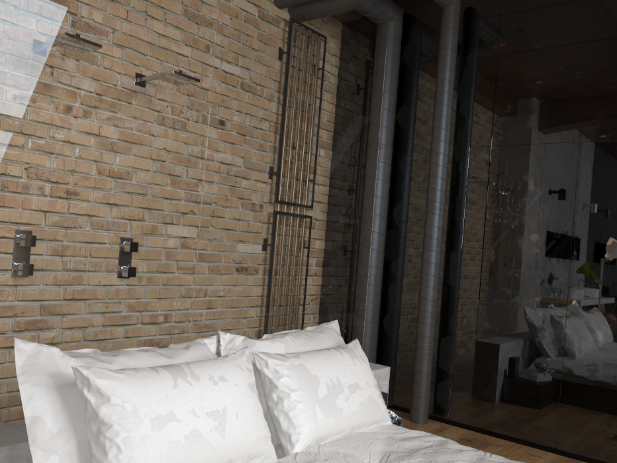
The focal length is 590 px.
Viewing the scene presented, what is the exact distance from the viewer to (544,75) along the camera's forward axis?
13.1ft

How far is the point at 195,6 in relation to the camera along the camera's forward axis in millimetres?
2545

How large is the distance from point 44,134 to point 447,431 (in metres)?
3.21

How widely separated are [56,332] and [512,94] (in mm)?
3361

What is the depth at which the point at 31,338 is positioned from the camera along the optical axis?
204 centimetres

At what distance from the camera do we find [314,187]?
128 inches

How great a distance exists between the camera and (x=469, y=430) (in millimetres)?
4146

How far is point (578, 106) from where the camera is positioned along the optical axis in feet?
12.6

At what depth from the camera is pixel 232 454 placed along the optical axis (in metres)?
1.94

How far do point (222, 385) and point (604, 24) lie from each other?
337 cm

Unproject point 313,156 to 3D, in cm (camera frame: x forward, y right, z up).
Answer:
(322, 3, 41)

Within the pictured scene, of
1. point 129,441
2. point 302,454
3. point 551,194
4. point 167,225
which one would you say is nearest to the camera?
point 129,441

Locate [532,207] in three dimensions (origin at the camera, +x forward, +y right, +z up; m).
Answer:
(3.99, 1.51, 0.16)

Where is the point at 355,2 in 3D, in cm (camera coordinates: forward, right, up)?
(346, 27, 134)

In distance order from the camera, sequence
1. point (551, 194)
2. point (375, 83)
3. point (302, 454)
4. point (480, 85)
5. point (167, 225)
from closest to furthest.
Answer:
point (302, 454) → point (167, 225) → point (375, 83) → point (551, 194) → point (480, 85)

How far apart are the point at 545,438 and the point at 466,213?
5.24 feet

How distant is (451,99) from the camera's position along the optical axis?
421 cm

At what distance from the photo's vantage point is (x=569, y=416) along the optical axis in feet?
12.3

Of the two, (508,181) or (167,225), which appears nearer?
(167,225)

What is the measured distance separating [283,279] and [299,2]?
1442mm

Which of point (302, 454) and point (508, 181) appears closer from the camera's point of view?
point (302, 454)

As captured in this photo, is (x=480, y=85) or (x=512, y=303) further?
(x=480, y=85)

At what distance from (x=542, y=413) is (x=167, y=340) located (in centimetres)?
263
